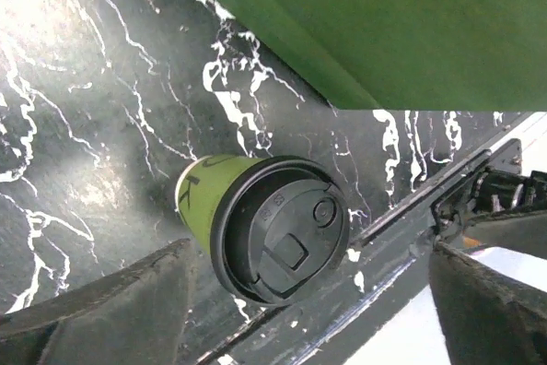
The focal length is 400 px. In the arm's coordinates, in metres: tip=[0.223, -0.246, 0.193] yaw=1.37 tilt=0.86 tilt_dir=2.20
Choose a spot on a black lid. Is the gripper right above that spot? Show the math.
Black lid: pixel (280, 241)
Spot straight below the gripper: (223, 201)
Error right in the image: about 0.023 m
Error up in the image: about -0.022 m
Image right, in the arm's axes = (cos(yaw), sin(yaw)) = (cos(1.37), sin(1.37)) = (0.199, 0.980)
Image up, in the arm's axes = (-sin(yaw), cos(yaw)) = (-0.980, 0.199)
Move = error right * image right + error up * image up = 0.023 * (0.199, 0.980) + (-0.022) * (-0.980, 0.199) = (0.026, 0.018) m
Target = tip + move = (0.223, -0.246) + (0.026, 0.018) = (0.249, -0.228) m
Length of the move = sqrt(0.026^2 + 0.018^2) = 0.032 m
Lined up (within 0.02 m)? 0.032 >= 0.02, so no
